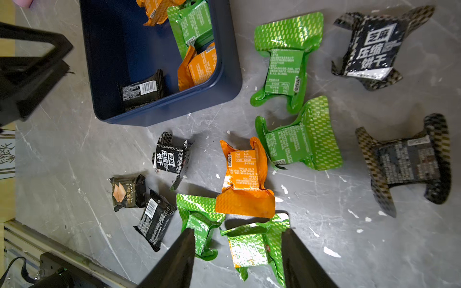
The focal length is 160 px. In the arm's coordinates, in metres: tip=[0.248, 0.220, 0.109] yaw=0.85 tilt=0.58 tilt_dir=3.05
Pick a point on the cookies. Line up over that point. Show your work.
Cookies: pixel (244, 179)
Where the gripper would land: (265, 192)
Gap right in the image ≈ -0.022 m
Gap up in the image ≈ 0.014 m
Image right, in the arm's axes = (cos(yaw), sin(yaw)) = (cos(0.85), sin(0.85)) = (0.660, 0.751)
Image up, in the arm's axes = (-sin(yaw), cos(yaw)) = (-0.751, 0.660)
Move = gap right × image right + gap up × image up = -0.022 × (0.660, 0.751) + 0.014 × (-0.751, 0.660) = (-0.025, -0.007) m
New position = tip + move = (0.248, 0.220) + (-0.025, -0.007) = (0.223, 0.213) m
Distance to move = √((-0.025)² + (-0.007)²) = 0.026 m
Lined up already (within 0.02 m)? 0.026 ≥ 0.02, so no
